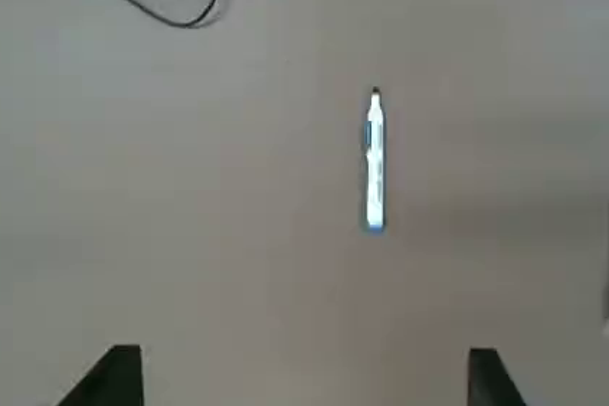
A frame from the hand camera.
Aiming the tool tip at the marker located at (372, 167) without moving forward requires 0.034 m to the right and 0.009 m up.
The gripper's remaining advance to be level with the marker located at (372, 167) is 0.387 m.
